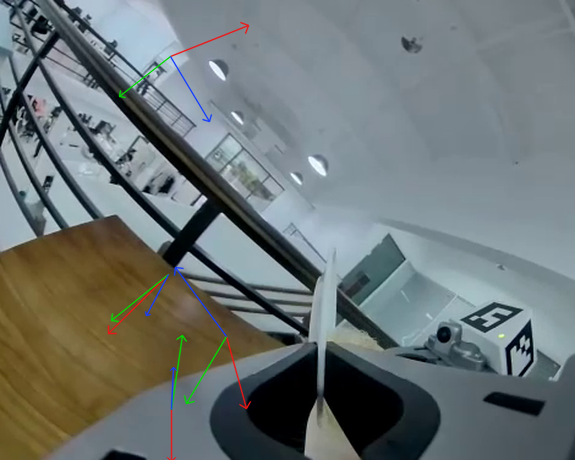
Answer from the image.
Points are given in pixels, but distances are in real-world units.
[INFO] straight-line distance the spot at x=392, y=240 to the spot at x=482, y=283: 6.4 feet.
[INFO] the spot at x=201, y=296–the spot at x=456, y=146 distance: 11.6 feet.
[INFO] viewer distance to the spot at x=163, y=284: 1.4 feet.
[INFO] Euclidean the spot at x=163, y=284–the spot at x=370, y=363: 1.7 feet.
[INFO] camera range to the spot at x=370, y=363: 0.2 feet.
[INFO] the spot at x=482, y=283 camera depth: 6.8 feet.
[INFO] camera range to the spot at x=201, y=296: 1.7 feet.
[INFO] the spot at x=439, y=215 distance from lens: 6.0 feet.
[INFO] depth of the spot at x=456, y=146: 6.7 feet.
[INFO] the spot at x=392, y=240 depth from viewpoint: 11.5 feet.
